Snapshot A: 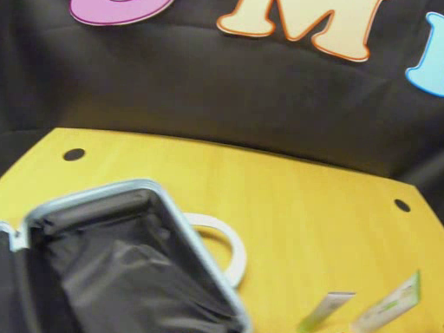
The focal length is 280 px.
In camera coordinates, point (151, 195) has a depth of four hundred twenty-four millimetres.
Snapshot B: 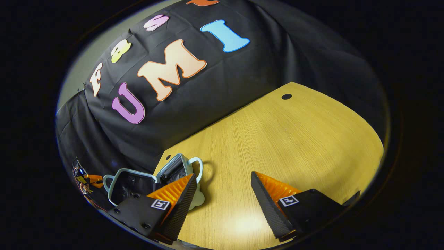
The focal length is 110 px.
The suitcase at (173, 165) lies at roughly four hundred eighty-six millimetres from the camera.
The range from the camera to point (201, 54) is four hundred ninety-five millimetres.
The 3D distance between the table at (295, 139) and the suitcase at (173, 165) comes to five hundred thirty-four millimetres.
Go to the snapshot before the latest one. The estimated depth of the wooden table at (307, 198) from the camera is five hundred seventy-six millimetres.
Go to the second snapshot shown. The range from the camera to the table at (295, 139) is two hundred ninety-three millimetres.
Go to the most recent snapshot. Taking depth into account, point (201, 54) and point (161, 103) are four hundred twenty millimetres apart.
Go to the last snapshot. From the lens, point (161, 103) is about six hundred twelve millimetres away.
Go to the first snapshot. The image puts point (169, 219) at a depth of three hundred ninety-one millimetres.
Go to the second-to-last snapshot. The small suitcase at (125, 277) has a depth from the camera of three hundred twenty-three millimetres.
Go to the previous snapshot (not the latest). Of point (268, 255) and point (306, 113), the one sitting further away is point (306, 113).
